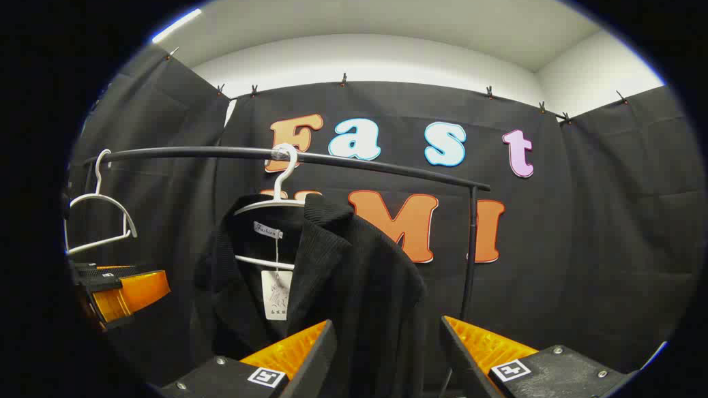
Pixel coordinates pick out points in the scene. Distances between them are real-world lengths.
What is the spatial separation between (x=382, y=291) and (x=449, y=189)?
2.627 feet

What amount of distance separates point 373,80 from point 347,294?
1287 mm

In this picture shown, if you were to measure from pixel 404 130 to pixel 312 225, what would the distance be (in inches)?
35.59

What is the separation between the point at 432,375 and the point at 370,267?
1.108 m

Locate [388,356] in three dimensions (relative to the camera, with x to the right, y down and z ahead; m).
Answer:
(0.036, 0.226, 0.206)

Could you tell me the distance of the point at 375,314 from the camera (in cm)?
22.8

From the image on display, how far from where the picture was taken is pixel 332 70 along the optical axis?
117.3 centimetres

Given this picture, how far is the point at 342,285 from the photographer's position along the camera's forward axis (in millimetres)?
236

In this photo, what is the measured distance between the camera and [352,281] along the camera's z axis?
9.32 inches

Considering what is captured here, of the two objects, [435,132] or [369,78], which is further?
[369,78]

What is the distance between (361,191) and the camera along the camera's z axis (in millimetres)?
950

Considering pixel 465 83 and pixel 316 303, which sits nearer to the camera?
pixel 316 303

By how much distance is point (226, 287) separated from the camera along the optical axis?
11.43 inches

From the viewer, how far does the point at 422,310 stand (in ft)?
0.713

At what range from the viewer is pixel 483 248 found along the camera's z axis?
824 millimetres

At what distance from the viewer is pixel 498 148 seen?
899 mm

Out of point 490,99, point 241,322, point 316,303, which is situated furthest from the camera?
point 490,99

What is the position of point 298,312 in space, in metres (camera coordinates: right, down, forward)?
(-0.066, 0.139, 0.205)

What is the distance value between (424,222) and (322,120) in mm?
778

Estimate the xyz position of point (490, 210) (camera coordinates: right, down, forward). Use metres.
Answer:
(0.618, 0.050, 0.855)

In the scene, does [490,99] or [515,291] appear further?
[490,99]

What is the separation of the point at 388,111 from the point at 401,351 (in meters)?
1.116

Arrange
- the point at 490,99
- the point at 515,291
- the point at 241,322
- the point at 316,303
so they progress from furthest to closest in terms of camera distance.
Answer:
the point at 490,99 → the point at 515,291 → the point at 241,322 → the point at 316,303
